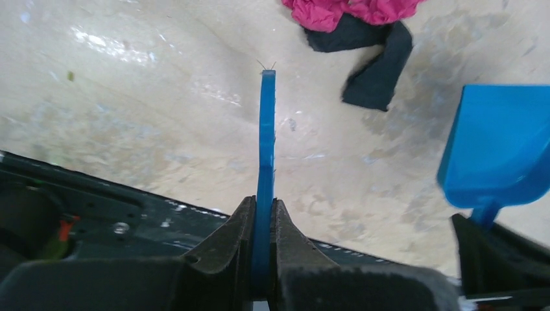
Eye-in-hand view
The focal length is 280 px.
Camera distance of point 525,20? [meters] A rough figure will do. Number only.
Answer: 0.28
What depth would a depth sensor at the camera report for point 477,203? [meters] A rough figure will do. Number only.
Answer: 0.26
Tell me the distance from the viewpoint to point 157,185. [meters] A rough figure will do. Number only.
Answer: 0.31
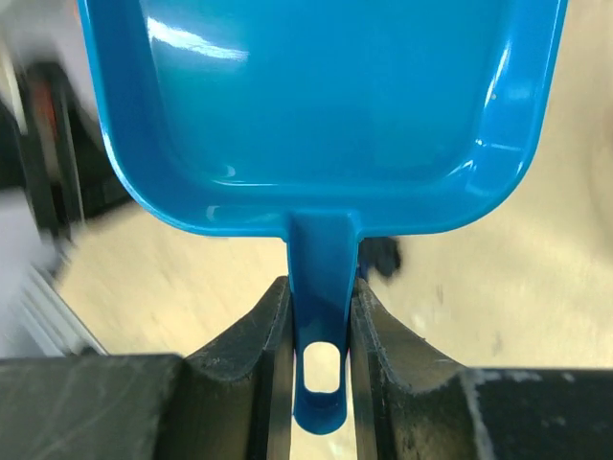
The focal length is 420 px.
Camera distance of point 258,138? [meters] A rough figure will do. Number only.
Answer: 0.13
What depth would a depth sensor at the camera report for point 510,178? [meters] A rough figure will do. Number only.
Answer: 0.11
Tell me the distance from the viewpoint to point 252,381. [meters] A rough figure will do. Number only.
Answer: 0.06
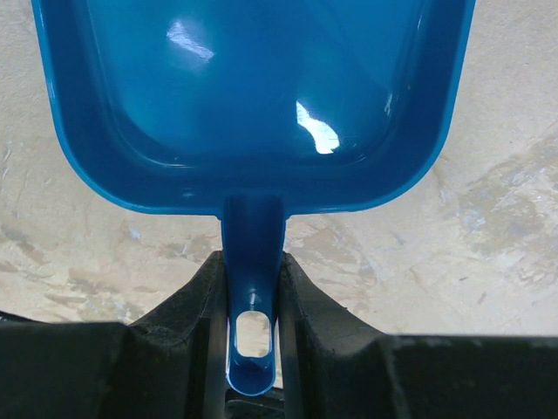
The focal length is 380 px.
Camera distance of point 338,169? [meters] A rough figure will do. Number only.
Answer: 0.14
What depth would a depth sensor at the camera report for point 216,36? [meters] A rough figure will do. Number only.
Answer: 0.12
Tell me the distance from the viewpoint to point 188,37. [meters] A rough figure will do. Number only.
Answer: 0.12
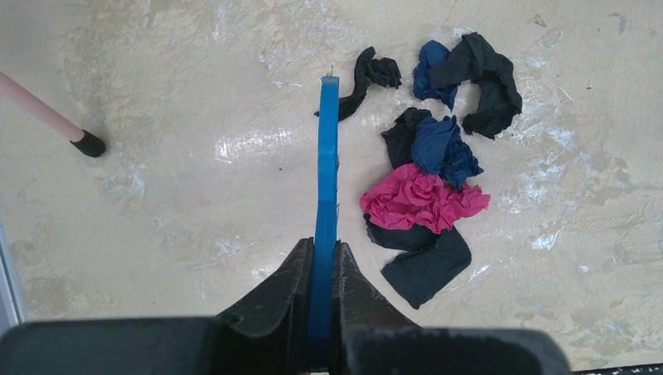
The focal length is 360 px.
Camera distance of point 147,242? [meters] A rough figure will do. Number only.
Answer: 0.37
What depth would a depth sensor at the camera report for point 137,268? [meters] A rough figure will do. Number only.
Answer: 0.38
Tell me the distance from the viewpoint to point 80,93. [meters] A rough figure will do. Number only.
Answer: 0.36
